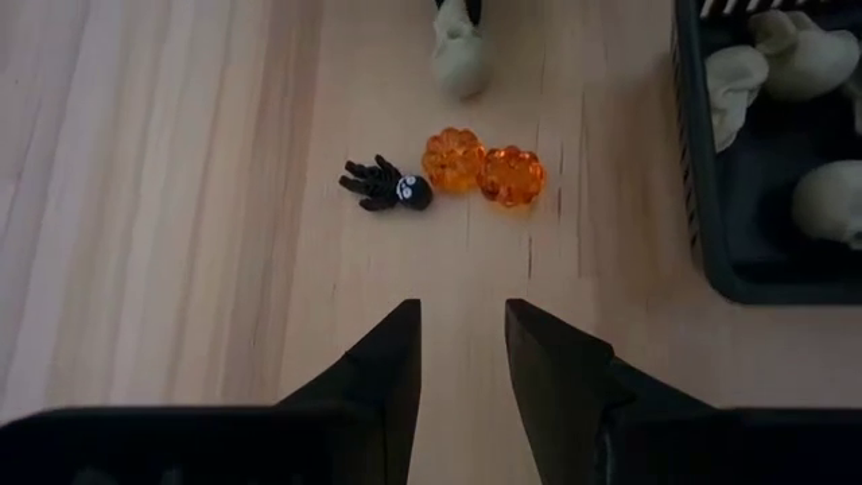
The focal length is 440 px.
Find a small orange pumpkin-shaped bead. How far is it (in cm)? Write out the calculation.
Pixel: (509, 177)
Endpoints: (484, 165), (541, 188)
Span in the image = sqrt((541 - 484)^2 + (188 - 165)^2) = 61 px
Real span: about 2.1 cm
Depth = focal length * real span / span in the image = 440 * 2.1 / 61 = 15.1 cm
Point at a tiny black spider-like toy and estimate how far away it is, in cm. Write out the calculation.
Pixel: (387, 189)
Endpoints: (373, 210), (395, 169)
Span in the image = sqrt((395 - 373)^2 + (210 - 169)^2) = 47 px
Real span: about 1.7 cm
Depth = focal length * real span / span in the image = 440 * 1.7 / 47 = 15.9 cm
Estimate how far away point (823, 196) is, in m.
0.121
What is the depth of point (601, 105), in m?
0.157
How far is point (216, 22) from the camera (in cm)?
21.2
